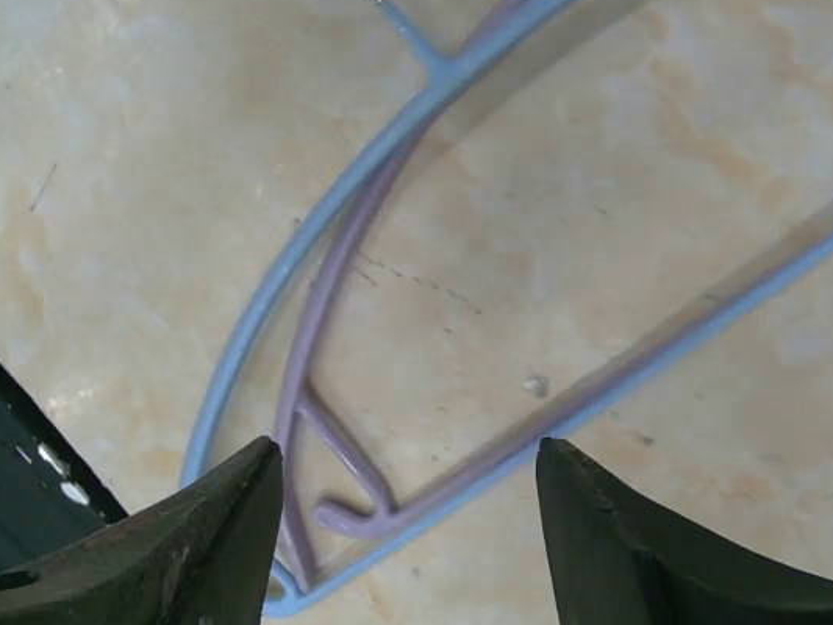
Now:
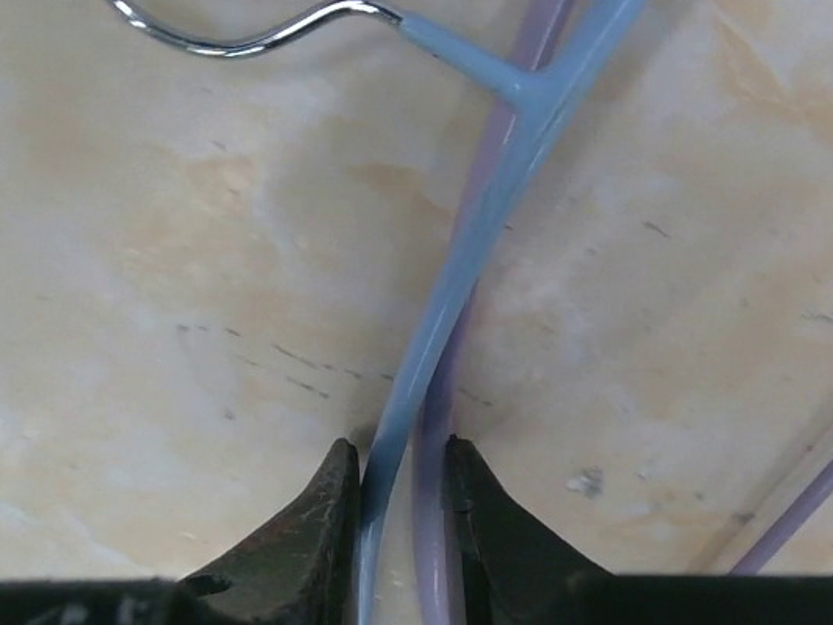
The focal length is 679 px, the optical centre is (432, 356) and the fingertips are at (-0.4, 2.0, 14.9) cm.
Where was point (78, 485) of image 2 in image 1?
[206, 311]
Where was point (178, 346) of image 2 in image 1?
[290, 231]
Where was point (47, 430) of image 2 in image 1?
[198, 274]
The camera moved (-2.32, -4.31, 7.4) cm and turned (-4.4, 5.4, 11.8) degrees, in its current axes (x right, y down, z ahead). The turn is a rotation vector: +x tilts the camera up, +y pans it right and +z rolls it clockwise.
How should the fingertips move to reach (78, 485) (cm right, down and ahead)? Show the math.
In image 1: (206, 311)
Lens distortion: small
Without the rotation = (206, 311) rotated by (4.4, -5.4, -11.8) degrees = (121, 312)
Shift in y = 312 - 485 = -173 px
Pixels from centre = 312 - 356 = -44 px
Depth = (focal length * move down - pixels from centre * move ahead) / shift = (679 * (-4.31) - (-44) * 7.4) / (-173) = (-2926.49 - (-325.6)) / (-173) = -2600.89 / (-173) = 15.0 cm
Right of the camera = (x - centre x) * depth / focal length = (78 - 432) * 15.0 / 679 = -7.8 cm
Down from the camera = (y - centre y) * depth / focal length = (485 - 356) * 15.0 / 679 = 2.8 cm
From the fingertips = (right, down, depth) - fingertips = (-7.8, 2.8, 15.0) - (-0.4, 2.0, 14.9) = (-7.4, 0.8, 0.1) cm
Is that point where the fingertips would close? no
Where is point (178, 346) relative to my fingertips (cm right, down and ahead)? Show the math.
In image 1: (290, 231)
Lens distortion: small
Without the rotation = (290, 231) rotated by (4.4, -5.4, -11.8) degrees = (190, 213)
Shift in y = 213 - 346 = -133 px
Pixels from centre = 213 - 356 = -143 px
Depth = (focal length * move down - pixels from centre * move ahead) / shift = (679 * (-4.31) - (-143) * 7.4) / (-133) = (-2926.49 - (-1058.2)) / (-133) = -1868.29 / (-133) = 14.0 cm
Right of the camera = (x - centre x) * depth / focal length = (178 - 432) * 14.0 / 679 = -5.2 cm
Down from the camera = (y - centre y) * depth / focal length = (346 - 356) * 14.0 / 679 = -0.2 cm
From the fingertips = (right, down, depth) - fingertips = (-5.2, -0.2, 14.0) - (-0.4, 2.0, 14.9) = (-4.8, -2.2, -0.9) cm
Is that point where the fingertips would close? no
